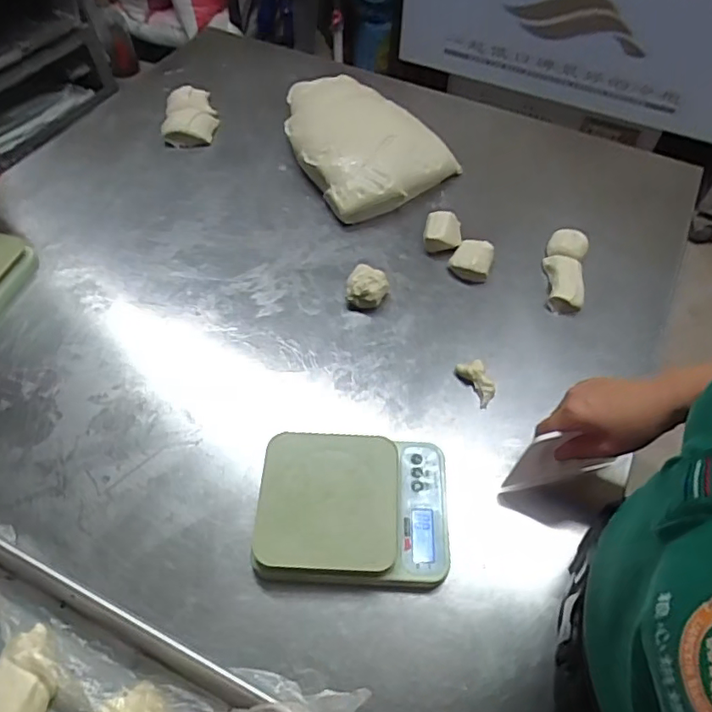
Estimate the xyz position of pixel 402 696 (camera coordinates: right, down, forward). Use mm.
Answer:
(39, 289, 471)

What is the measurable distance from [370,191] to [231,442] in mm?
399

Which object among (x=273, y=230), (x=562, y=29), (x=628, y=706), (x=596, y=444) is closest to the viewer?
(x=628, y=706)

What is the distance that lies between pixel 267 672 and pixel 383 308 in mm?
432

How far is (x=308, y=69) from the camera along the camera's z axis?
1.05 m

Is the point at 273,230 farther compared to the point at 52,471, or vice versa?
the point at 273,230

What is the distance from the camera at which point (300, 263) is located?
2.559 feet

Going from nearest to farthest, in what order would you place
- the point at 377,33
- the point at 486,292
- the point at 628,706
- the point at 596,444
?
the point at 628,706 < the point at 596,444 < the point at 486,292 < the point at 377,33

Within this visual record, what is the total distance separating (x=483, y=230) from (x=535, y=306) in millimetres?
148

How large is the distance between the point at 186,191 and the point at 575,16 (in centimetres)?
136.5

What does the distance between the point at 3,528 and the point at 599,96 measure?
1.96 m

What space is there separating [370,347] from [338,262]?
0.16 metres

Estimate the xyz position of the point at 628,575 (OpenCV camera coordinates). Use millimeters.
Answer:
(155, 124, 314)

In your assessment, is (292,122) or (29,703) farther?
(292,122)

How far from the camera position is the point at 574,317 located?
27.51 inches

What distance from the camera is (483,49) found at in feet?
5.76

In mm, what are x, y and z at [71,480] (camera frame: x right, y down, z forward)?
(-310, 135, 604)

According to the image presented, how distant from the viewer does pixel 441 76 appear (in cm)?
183.3

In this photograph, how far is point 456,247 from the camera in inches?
30.87

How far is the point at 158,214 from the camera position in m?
0.84

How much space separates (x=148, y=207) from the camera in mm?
854

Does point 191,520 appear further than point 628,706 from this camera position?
Yes

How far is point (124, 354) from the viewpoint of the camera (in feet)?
2.27
